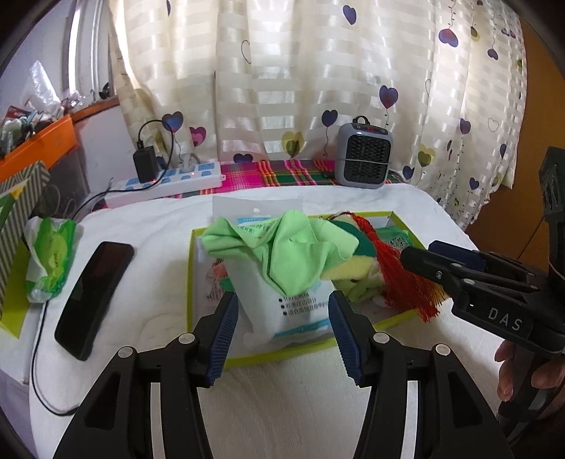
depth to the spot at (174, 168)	41 cm
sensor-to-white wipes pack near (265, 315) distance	14 cm
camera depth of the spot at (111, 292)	19 cm
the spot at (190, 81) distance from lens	33 cm
